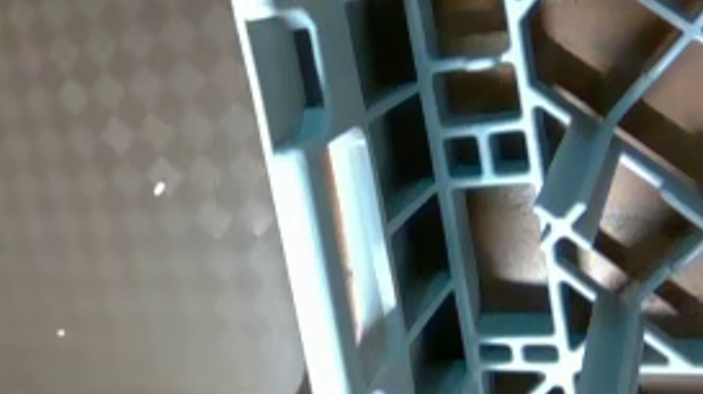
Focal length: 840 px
The scene depth at pixel x=534, y=300 is 277mm.
distance from pixel x=534, y=300 to pixel x=439, y=366 is roughly 37mm
Looking through the camera, pixel x=348, y=160 is about 212mm away.
Seen from the camera, pixel x=330, y=379 lies at a depth of 197mm.
The scene depth at pixel x=439, y=366 is 269mm.
Measured from the camera, pixel x=142, y=155 is 313mm away.
